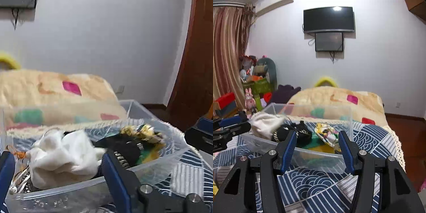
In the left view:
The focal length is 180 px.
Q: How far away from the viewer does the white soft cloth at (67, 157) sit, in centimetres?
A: 15.0cm
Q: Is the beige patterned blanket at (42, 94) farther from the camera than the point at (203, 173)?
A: yes
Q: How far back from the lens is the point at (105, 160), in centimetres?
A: 11.2cm
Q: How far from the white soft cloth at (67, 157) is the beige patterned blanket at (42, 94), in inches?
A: 21.3in
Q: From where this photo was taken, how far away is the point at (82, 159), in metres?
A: 0.168m
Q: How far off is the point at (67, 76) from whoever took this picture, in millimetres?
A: 842mm
